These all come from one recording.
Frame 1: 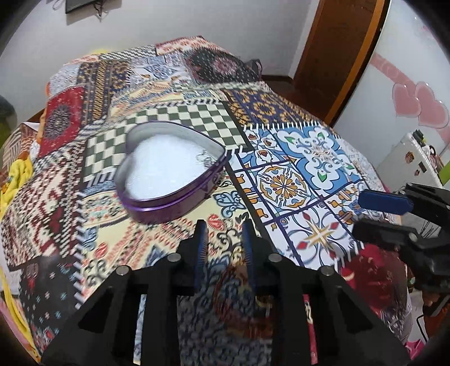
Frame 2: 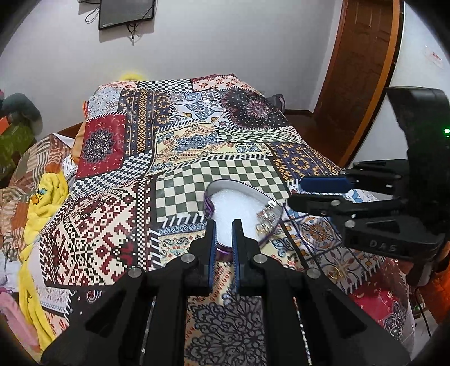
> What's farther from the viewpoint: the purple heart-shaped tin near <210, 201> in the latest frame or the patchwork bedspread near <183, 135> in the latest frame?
patchwork bedspread
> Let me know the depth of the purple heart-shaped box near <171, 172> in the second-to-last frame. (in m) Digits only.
0.144
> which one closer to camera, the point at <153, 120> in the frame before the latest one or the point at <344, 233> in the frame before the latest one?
point at <344, 233> in the frame before the latest one
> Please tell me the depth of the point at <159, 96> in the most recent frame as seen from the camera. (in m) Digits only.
0.539
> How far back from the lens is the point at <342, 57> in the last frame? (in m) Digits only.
1.198
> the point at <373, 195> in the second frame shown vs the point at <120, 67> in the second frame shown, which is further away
point at <120, 67> in the second frame shown
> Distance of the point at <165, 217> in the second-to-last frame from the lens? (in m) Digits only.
0.128
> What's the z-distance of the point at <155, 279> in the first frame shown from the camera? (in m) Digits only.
0.061
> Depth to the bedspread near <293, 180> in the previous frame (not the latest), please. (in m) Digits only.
0.189
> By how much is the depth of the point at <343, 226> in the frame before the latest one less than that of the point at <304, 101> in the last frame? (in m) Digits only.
1.709
